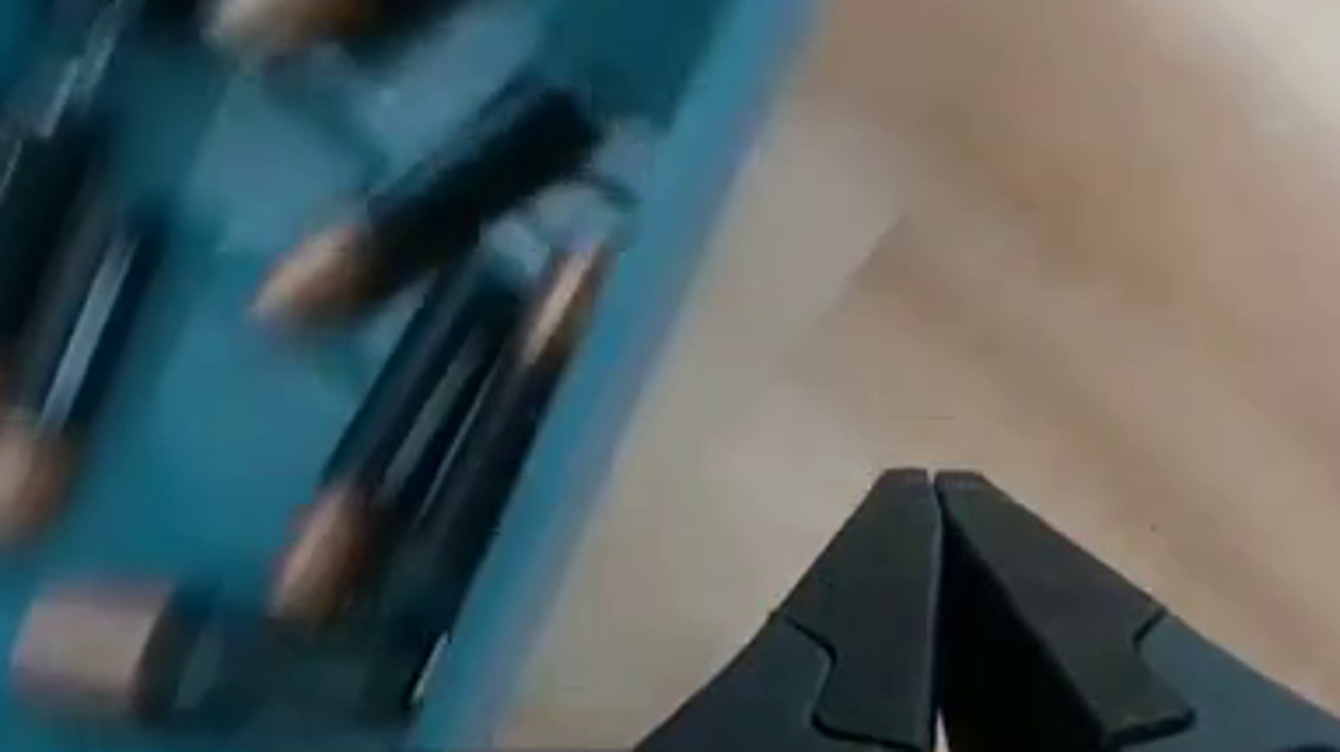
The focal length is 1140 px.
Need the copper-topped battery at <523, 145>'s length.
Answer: 4.6 centimetres
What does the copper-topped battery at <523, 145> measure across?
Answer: 1.2 centimetres
